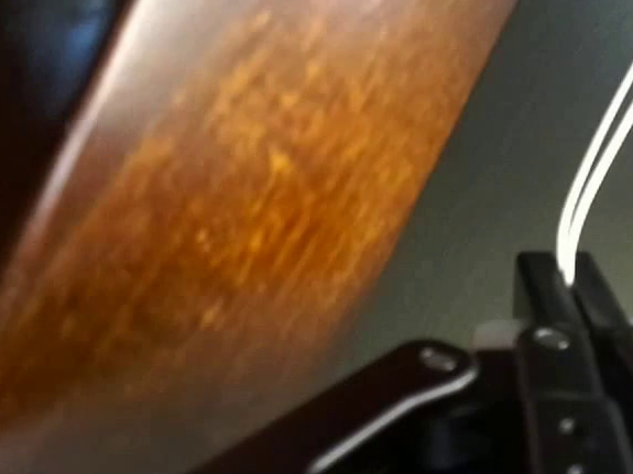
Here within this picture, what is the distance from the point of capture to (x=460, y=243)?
1.162 feet

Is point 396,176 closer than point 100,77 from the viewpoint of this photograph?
No

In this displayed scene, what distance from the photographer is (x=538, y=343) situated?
0.123m

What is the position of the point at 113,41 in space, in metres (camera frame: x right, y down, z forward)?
(-0.025, -0.025, 0.106)

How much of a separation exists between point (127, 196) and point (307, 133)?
3.6 cm

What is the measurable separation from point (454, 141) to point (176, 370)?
0.276m

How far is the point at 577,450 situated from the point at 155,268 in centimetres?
6.5

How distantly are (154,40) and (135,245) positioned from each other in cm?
2.9

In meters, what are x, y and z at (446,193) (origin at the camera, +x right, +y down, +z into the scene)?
(0.061, -0.020, 0.370)

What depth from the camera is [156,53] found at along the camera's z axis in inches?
4.33

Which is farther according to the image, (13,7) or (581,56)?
(581,56)

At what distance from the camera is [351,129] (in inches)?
5.78

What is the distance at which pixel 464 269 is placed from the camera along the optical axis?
347mm

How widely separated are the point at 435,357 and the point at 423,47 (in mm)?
67

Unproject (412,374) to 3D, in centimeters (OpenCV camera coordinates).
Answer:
(1.4, 2.0, 11.5)

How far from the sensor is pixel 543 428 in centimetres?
9.5

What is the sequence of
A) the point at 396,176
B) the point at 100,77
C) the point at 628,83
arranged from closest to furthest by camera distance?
the point at 100,77
the point at 396,176
the point at 628,83

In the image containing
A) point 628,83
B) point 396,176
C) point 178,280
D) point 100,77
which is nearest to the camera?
point 100,77

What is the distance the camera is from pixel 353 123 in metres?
0.146

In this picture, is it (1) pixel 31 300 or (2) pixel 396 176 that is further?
(2) pixel 396 176

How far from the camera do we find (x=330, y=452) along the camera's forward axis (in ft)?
0.327

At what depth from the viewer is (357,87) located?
14.4cm
